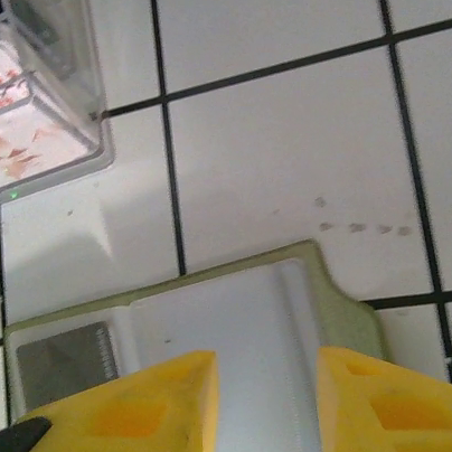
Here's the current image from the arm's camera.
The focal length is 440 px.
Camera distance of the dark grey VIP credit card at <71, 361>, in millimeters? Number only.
190

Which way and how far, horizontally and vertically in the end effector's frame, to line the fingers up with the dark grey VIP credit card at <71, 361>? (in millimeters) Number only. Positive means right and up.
-82, -71

